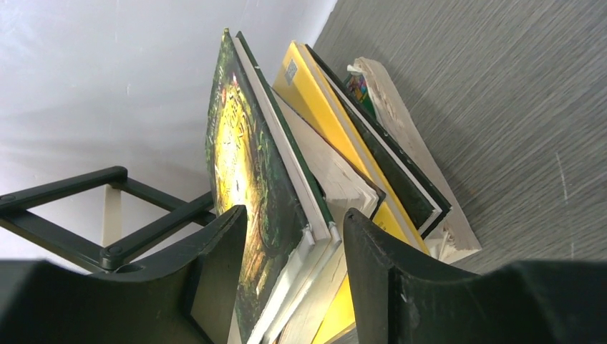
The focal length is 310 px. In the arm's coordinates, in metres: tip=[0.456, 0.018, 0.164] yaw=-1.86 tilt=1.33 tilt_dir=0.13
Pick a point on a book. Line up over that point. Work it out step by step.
Book: at (262, 177)
Where the gripper would land: (440, 221)
Offset right in the picture ≈ -0.031 m
Offset up in the picture ≈ 0.023 m
Picture right, in the arm's axes = (cos(yaw), sin(yaw)) = (cos(-1.86), sin(-1.86)) = (-0.285, -0.958)
Picture up, in the arm's axes = (-sin(yaw), cos(yaw)) = (0.958, -0.285)
Move = offset right × picture right + offset up × picture up = -0.031 × (-0.285, -0.958) + 0.023 × (0.958, -0.285) = (0.031, 0.023) m
Target = tip + move = (0.456, 0.018) + (0.031, 0.023) = (0.487, 0.041) m
Length of the move = √(0.031² + 0.023²) = 0.039 m
Already lined up (within 0.02 m)? 0.039 ≥ 0.02, so no
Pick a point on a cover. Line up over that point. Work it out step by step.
Cover: at (245, 165)
Where the gripper would land: (440, 221)
Offset right in the picture ≈ -0.063 m
Offset up in the picture ≈ 0.037 m
Picture right, in the arm's axes = (cos(yaw), sin(yaw)) = (cos(-1.86), sin(-1.86)) = (-0.285, -0.958)
Picture up, in the arm's axes = (-sin(yaw), cos(yaw)) = (0.958, -0.285)
Move = offset right × picture right + offset up × picture up = -0.063 × (-0.285, -0.958) + 0.037 × (0.958, -0.285) = (0.053, 0.050) m
Target = tip + move = (0.456, 0.018) + (0.053, 0.050) = (0.509, 0.068) m
Length of the move = √(0.053² + 0.050²) = 0.073 m
Already lined up (within 0.02 m)? 0.073 ≥ 0.02, so no
